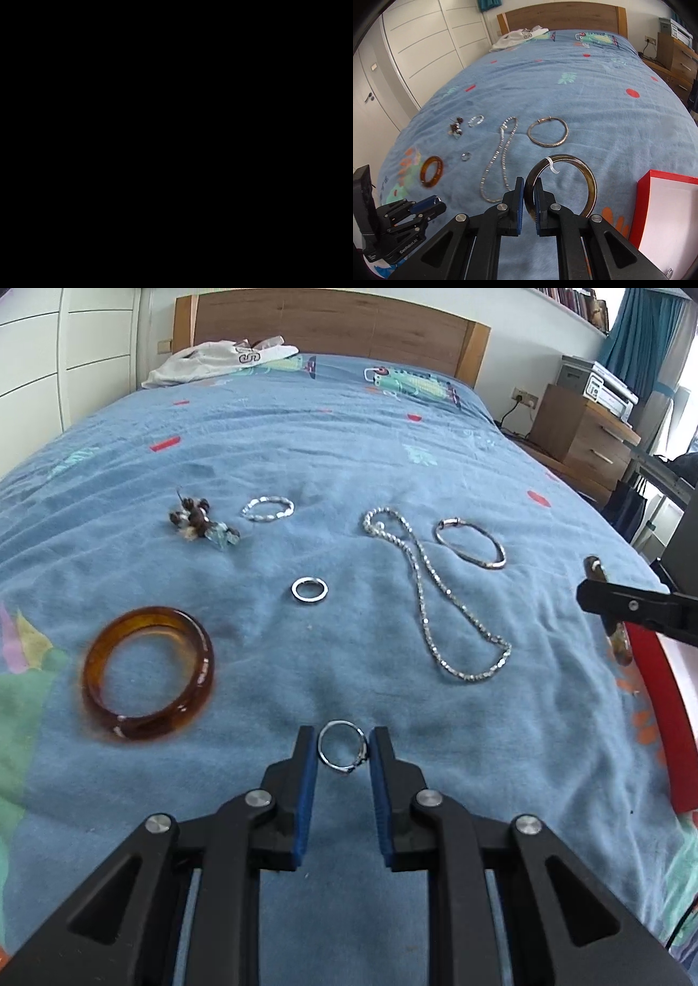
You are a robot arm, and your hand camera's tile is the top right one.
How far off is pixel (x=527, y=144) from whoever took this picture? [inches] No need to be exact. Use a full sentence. The depth of pixel (x=527, y=144) is 9 inches.
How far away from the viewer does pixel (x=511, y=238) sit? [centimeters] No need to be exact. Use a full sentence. The distance between the lens and pixel (x=511, y=238) is 14 centimeters.
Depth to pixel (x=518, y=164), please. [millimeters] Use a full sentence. Seen from the camera, pixel (x=518, y=164) lies at a depth of 197 millimeters.
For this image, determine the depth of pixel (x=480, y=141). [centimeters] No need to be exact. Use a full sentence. From the lens, pixel (x=480, y=141) is about 25 centimeters away.
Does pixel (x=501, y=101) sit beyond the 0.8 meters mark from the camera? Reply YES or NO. NO
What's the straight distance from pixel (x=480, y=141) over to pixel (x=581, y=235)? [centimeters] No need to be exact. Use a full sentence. Going straight from pixel (x=480, y=141) to pixel (x=581, y=235) covers 23 centimeters.
